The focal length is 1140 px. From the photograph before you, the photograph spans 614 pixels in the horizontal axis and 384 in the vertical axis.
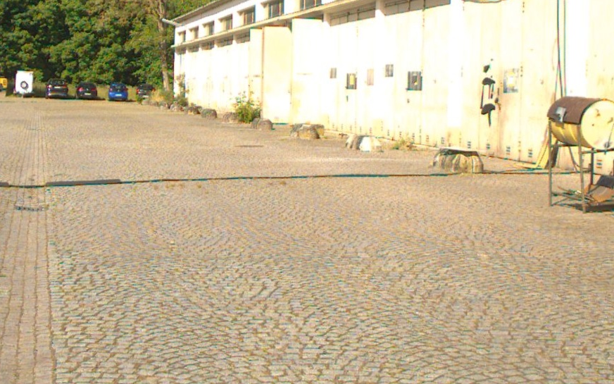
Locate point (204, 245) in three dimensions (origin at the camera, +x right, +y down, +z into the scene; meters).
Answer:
(-1.01, 0.50, 11.16)

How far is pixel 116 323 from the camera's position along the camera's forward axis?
7.48m

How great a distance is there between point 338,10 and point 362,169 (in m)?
16.7

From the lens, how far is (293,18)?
4249 cm

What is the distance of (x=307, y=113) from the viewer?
38.4m

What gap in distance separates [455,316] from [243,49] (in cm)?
4654

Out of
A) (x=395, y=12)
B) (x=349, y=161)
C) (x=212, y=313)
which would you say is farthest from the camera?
(x=395, y=12)

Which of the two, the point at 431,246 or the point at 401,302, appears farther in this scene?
the point at 431,246

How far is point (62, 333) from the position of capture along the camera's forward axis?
7141mm

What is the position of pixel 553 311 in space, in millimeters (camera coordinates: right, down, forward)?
(1690, 771, 8117)

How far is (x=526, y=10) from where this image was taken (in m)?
23.0

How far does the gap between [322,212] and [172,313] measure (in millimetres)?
6355

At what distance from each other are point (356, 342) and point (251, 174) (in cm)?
1255

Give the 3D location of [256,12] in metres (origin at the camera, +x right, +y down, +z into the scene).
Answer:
(-2.20, -7.52, 49.73)

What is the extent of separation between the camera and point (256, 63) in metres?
46.1

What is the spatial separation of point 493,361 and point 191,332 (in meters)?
1.92

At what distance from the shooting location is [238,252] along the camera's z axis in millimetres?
10875

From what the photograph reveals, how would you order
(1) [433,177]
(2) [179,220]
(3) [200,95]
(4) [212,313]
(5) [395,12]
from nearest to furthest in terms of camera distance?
(4) [212,313] < (2) [179,220] < (1) [433,177] < (5) [395,12] < (3) [200,95]

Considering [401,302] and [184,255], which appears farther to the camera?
[184,255]

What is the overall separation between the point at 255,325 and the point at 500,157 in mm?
17503

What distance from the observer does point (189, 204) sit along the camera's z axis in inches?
588

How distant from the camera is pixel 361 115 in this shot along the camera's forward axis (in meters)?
34.5
